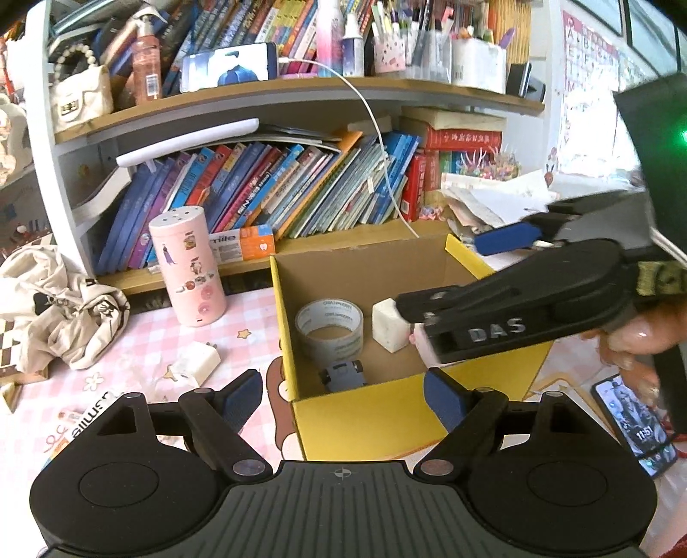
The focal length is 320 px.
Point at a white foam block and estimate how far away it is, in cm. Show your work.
Location: (390, 328)
Edges: (374, 305), (402, 347)
Size in the image = √((402 − 374)² + (347 − 305)²) = 50 px
Physical size ≈ 6.4 cm
Distance = focal length × physical size ÷ size in the image = 320 × 6.4 ÷ 50 = 41.0 cm
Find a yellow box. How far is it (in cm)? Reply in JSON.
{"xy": [385, 419], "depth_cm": 23.6}
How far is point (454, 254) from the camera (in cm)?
39.9
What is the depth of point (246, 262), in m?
0.518
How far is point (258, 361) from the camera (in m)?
0.389
